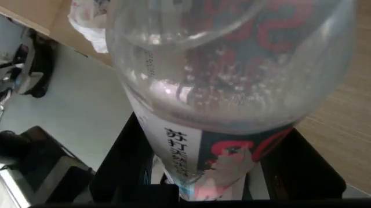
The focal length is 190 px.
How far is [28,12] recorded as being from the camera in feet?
2.433

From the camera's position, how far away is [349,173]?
306 millimetres

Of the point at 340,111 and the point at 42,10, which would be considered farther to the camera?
the point at 42,10

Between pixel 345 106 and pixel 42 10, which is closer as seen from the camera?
pixel 345 106

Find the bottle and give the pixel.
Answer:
(232, 92)

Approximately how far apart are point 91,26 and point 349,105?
2.279 feet

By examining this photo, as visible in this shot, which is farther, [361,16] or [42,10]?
[42,10]

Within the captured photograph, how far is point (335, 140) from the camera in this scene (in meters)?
0.319

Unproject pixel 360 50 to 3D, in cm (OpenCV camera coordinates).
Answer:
(30.1, -9.2, 32.3)

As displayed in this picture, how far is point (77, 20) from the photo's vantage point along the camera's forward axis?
59.9 centimetres

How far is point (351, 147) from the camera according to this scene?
0.309 m

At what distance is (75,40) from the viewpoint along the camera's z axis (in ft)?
2.284

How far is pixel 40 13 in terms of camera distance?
2.535 ft

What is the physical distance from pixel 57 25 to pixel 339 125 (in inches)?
39.26

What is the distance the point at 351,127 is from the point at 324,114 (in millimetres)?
42

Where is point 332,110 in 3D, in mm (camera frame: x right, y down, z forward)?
(255, 13, 326)

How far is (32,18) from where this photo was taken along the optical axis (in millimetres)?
759

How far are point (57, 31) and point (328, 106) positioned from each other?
0.949 m
